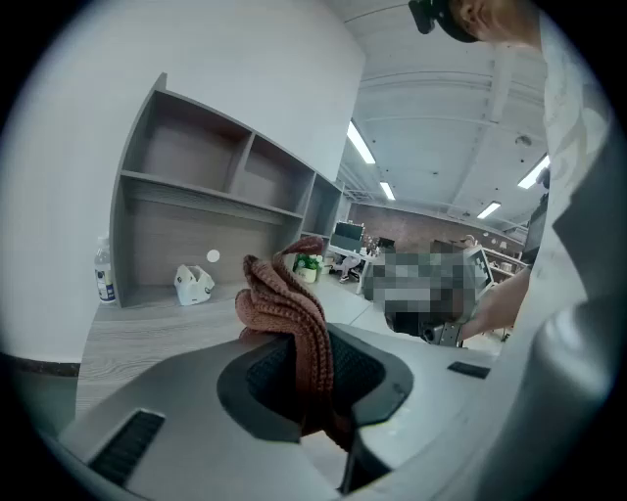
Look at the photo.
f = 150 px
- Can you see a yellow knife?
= no
- From this vantage point, how far off is the spot at (281, 245), in meters? No need to be exact. Number only.
= 0.72
- Locate the brown cloth with one point. Not visible? Then just say 'null'.
= (286, 311)
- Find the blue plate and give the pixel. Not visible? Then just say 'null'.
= null
